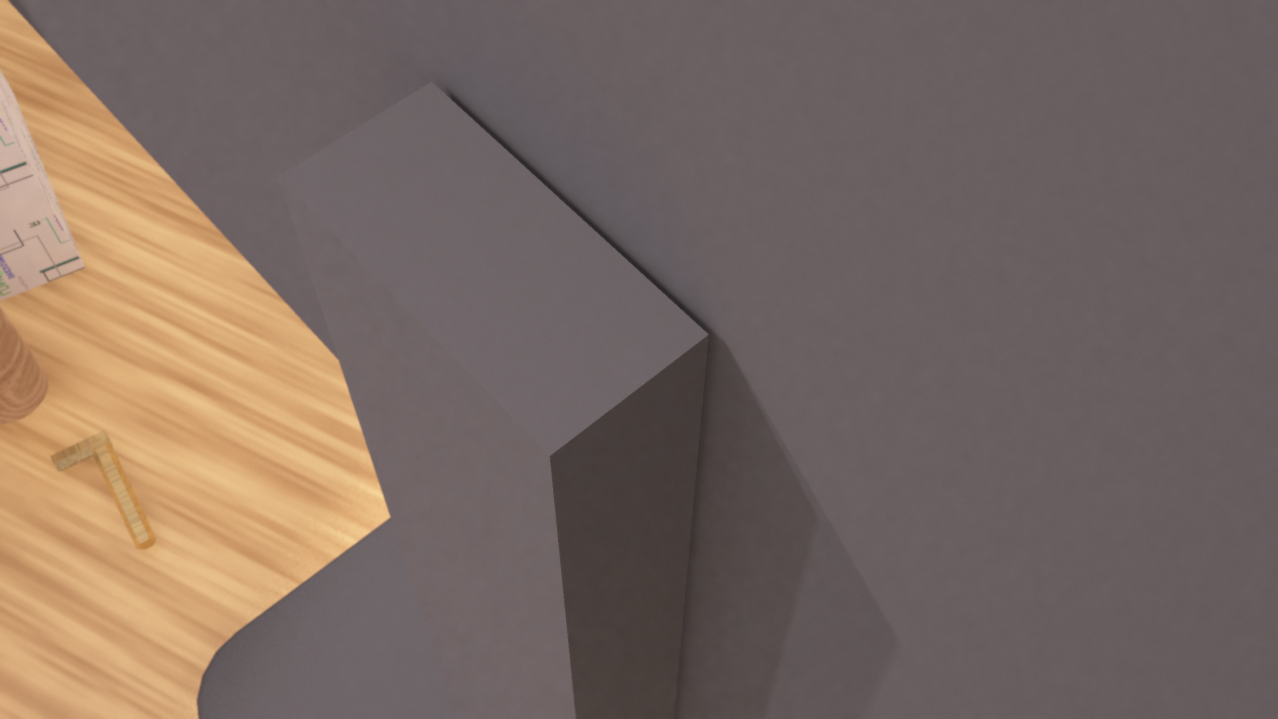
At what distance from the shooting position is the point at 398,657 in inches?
16.82

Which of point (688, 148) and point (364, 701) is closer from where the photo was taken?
point (688, 148)

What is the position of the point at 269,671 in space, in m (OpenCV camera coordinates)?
(-0.113, 0.095, 0.425)

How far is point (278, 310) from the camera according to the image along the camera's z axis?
0.507m

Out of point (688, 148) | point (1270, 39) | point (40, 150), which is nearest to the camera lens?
point (1270, 39)

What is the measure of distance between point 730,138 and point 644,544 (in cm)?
8.1

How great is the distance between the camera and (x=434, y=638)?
0.316m

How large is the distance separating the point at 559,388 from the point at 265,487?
1.078 feet

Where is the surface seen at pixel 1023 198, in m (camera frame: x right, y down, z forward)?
(0.031, -0.013, 0.111)

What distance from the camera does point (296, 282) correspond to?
13.30 inches

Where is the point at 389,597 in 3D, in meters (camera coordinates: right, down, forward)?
(-0.078, 0.075, 0.438)

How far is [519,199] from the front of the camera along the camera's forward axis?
0.179 metres

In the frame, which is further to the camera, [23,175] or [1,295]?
[1,295]

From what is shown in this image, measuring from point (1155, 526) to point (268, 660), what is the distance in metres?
0.351

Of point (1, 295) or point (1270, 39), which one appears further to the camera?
point (1, 295)

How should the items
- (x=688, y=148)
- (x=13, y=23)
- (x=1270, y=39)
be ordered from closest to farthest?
(x=1270, y=39)
(x=688, y=148)
(x=13, y=23)

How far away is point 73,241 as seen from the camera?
51.8cm

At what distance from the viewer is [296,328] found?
50.3 centimetres

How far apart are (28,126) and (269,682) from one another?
0.265 meters

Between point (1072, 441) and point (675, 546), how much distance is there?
9.8 centimetres

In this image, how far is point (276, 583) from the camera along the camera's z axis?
1.479ft

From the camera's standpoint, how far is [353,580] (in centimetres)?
44.1

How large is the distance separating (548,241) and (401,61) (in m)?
0.042
